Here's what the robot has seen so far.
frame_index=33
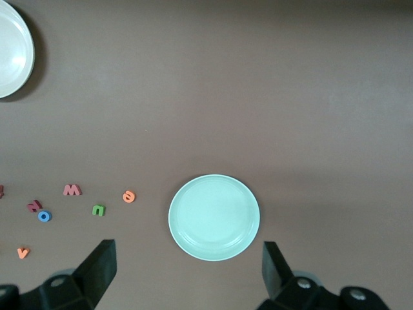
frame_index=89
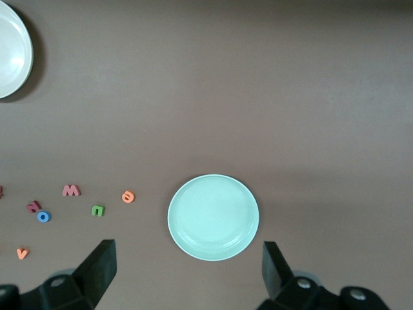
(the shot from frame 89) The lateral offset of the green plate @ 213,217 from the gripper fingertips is 1 in right.
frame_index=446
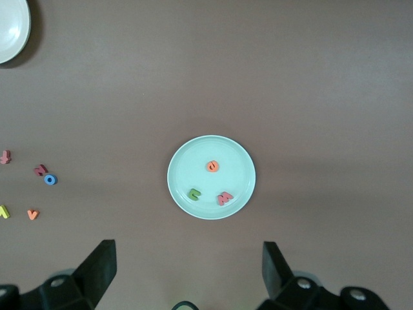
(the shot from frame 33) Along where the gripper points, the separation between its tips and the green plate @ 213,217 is 15 in.
